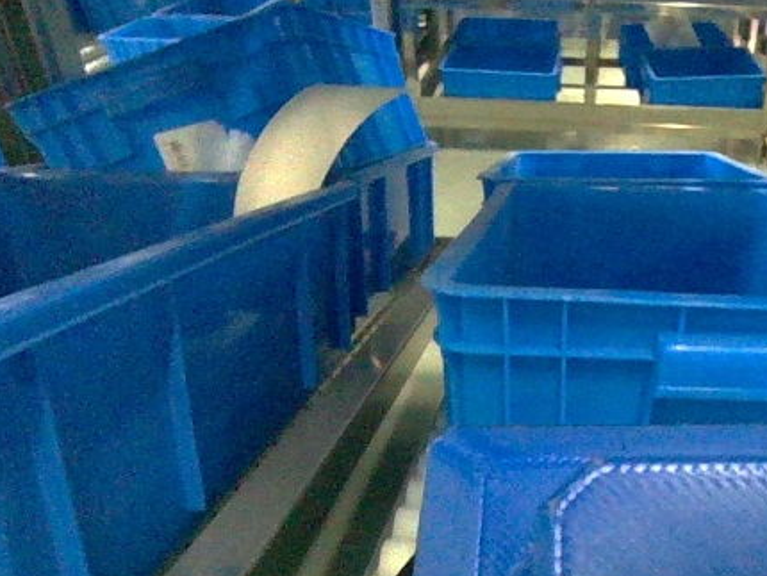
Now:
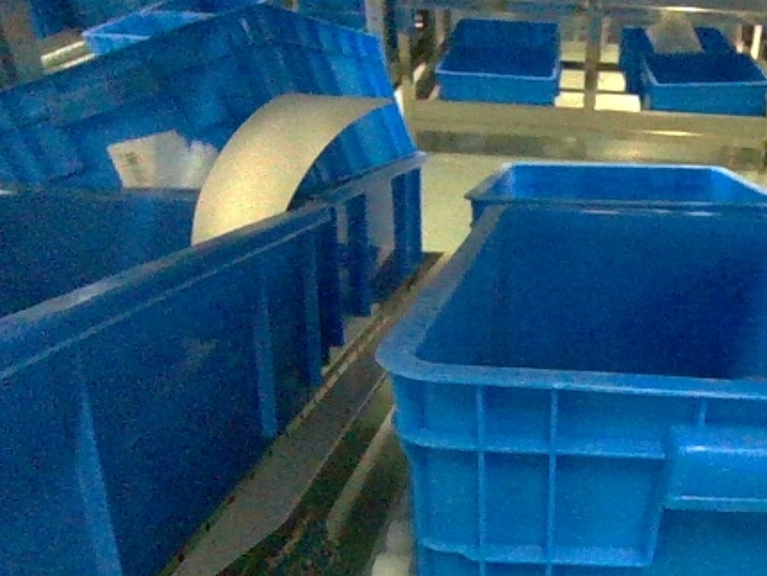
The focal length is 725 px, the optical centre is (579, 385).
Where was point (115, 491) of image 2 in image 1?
[195, 413]
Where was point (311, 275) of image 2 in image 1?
[341, 247]
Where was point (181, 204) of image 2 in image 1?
[221, 185]
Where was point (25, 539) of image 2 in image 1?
[134, 441]
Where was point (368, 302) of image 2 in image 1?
[387, 280]
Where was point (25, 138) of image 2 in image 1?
[81, 129]
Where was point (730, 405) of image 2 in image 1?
[704, 314]
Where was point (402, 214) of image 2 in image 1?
[416, 201]
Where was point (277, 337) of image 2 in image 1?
[314, 300]
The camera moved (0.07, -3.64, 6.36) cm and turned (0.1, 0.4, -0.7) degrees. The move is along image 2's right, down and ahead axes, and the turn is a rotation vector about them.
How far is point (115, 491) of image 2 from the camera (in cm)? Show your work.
Match in image 1: (195, 413)
Lens distortion: small
Corrected for the turn = (195, 413) rotated by (-0.1, -0.4, 0.7) degrees = (188, 410)
Parallax in y = 410 − 491 = -81 px
Pixels from centre = 410 − 385 = 25 px
Depth = (focal length × move down − pixels from centre × move ahead) ÷ parallax = (725 × (-3.64) − 25 × 6.36) ÷ (-81) = (-2639 − 159) ÷ (-81) = -2798 ÷ (-81) = 34.5 cm
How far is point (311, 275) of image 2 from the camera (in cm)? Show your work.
Match in image 1: (341, 247)
Lens distortion: small
Corrected for the turn = (341, 247) rotated by (-0.1, -0.4, 0.7) degrees = (337, 245)
Parallax in y = 245 − 275 = -30 px
Pixels from centre = 245 − 385 = -140 px
Depth = (focal length × move down − pixels from centre × move ahead) ÷ parallax = (725 × (-3.64) − (-140) × 6.36) ÷ (-30) = (-2639 − (-890.4)) ÷ (-30) = -1748.6 ÷ (-30) = 58.3 cm
